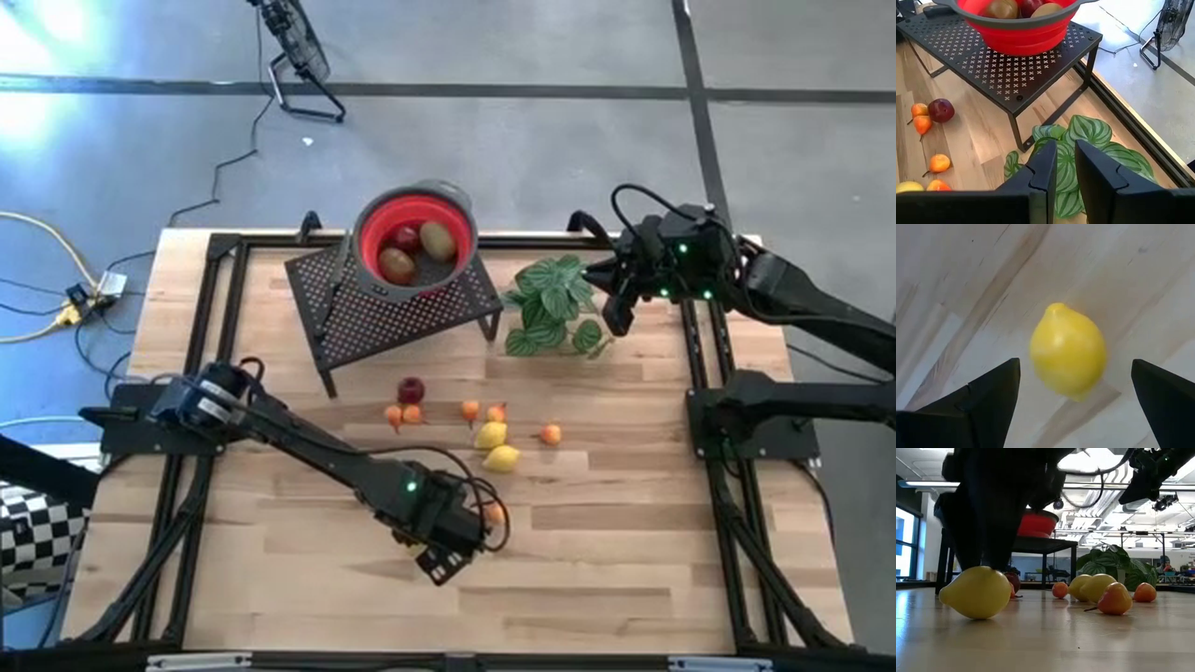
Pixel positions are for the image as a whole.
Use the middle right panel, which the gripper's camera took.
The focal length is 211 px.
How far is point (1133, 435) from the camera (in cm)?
18.2
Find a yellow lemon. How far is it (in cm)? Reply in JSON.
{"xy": [1068, 350], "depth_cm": 10.3}
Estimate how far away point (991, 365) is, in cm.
14.6
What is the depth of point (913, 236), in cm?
11.3
